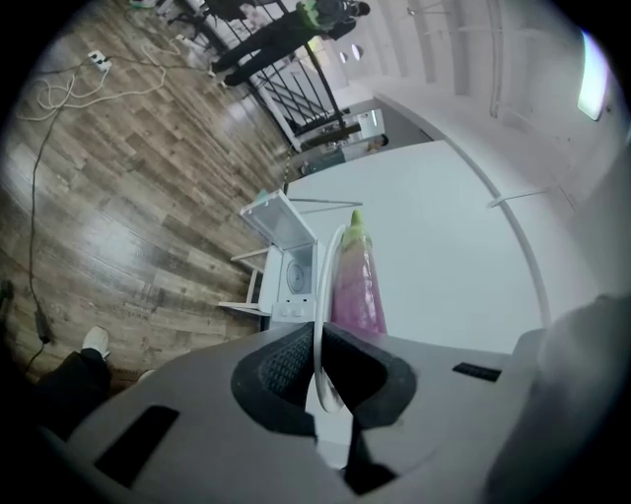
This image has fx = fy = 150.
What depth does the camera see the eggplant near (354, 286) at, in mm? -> 112 millimetres
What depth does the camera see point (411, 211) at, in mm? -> 989 millimetres
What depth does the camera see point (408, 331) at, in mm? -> 704 millimetres
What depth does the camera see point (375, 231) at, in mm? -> 1046 millimetres
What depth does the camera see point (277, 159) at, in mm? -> 1783 millimetres
